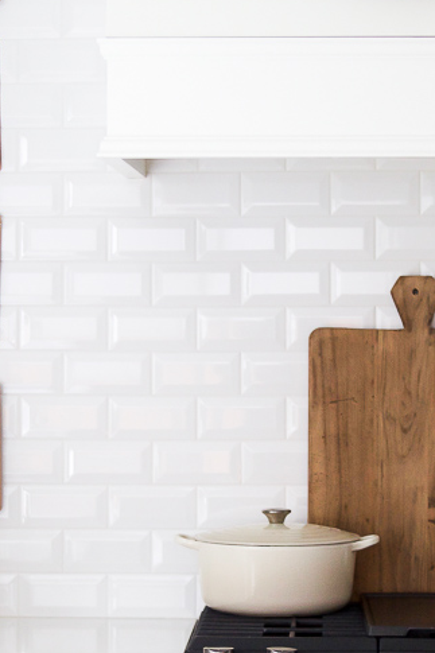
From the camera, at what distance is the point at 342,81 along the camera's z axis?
1.85 metres

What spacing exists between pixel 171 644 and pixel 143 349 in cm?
56

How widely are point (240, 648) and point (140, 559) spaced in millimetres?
469

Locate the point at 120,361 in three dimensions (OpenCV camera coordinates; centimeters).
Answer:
(-19, 7, 225)

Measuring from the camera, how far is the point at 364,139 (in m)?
1.86

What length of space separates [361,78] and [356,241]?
17.5 inches

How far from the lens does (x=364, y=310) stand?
223 centimetres

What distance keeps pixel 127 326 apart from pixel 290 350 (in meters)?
0.31

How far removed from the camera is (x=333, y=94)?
73.0 inches

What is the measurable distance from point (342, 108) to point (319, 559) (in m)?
0.73

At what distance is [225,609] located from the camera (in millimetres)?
1994

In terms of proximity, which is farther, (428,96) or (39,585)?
(39,585)

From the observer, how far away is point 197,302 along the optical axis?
2.25 metres

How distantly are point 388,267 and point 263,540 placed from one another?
60cm

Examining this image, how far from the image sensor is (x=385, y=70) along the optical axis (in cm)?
186

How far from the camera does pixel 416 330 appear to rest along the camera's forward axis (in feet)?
7.25

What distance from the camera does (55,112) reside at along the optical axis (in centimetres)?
225

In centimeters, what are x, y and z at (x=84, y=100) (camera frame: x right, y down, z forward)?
(-25, -43, 225)

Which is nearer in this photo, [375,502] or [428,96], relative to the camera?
[428,96]

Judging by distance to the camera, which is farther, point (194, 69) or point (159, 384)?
point (159, 384)

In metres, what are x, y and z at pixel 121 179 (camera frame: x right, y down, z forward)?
(-0.18, -0.28, 2.25)
